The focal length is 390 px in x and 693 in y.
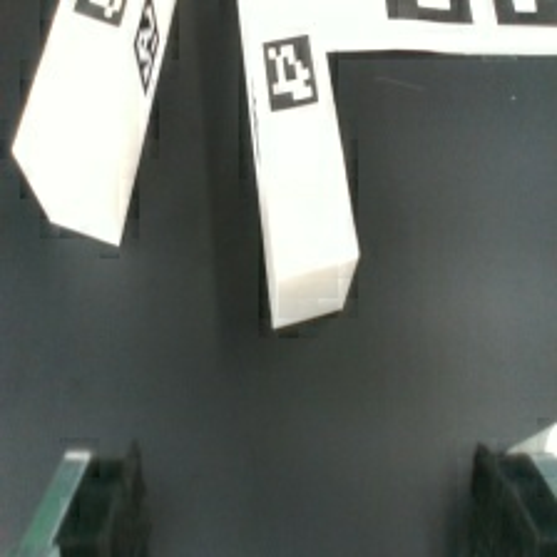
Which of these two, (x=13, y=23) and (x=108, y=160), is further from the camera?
(x=13, y=23)

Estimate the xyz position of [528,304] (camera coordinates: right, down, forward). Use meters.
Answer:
(0.108, 0.008, 0.173)

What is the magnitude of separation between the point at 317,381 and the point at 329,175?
0.047 m

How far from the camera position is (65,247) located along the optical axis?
16.5 cm

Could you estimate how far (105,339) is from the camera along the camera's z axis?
0.157 m

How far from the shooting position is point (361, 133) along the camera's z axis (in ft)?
0.619

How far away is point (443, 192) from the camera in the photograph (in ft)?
0.603

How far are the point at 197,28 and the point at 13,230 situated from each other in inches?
3.82

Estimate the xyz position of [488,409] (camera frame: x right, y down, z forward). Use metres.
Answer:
(0.084, 0.031, 0.161)

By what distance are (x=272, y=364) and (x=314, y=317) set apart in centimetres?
2.1

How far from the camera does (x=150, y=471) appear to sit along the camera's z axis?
0.147 m

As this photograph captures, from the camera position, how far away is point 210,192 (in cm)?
17.6

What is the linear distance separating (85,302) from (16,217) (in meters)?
0.039

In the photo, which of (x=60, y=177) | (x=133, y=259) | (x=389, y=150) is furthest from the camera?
(x=389, y=150)

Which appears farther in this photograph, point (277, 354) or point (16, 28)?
point (16, 28)

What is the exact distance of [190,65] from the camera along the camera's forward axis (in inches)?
7.53

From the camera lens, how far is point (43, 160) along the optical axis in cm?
14.1

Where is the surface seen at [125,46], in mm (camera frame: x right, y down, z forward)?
(-62, -50, 155)

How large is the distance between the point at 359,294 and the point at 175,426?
8.1cm

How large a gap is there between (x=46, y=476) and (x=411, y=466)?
0.137 metres

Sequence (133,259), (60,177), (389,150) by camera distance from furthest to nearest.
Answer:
(389,150), (133,259), (60,177)

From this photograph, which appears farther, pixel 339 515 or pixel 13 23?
pixel 13 23

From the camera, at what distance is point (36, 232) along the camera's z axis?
0.166 metres
